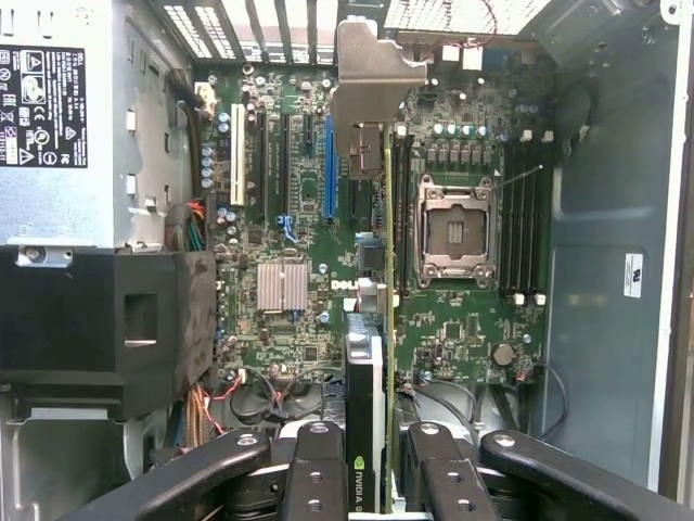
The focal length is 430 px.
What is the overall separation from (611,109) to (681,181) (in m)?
0.096

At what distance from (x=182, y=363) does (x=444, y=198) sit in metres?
0.256

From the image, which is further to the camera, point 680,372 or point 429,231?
point 429,231

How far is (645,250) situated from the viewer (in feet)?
0.915

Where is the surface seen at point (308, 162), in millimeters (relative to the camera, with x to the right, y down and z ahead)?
(-33, -92, 380)

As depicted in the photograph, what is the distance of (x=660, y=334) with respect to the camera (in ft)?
0.838

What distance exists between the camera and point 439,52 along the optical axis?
0.356 m

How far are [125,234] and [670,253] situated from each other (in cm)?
32.4

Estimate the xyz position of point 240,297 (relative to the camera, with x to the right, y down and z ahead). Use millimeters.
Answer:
(-95, 29, 384)

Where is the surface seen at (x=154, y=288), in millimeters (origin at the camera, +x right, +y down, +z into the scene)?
(-115, 14, 256)

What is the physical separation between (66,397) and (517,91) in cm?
42.1

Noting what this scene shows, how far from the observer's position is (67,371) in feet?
0.777

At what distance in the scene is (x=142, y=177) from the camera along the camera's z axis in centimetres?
27.4

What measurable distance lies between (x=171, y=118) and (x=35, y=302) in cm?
16.6

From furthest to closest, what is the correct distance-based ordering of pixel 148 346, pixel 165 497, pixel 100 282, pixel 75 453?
pixel 75 453, pixel 148 346, pixel 100 282, pixel 165 497

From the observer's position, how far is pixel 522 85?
15.23 inches

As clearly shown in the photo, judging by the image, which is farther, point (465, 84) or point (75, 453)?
point (465, 84)

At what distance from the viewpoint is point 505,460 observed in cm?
9.3

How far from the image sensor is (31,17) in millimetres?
224

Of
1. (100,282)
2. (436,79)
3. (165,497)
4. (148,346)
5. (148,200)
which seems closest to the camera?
(165,497)

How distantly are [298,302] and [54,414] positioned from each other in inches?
7.64

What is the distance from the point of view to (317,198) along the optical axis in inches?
15.08

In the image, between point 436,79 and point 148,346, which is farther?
point 436,79
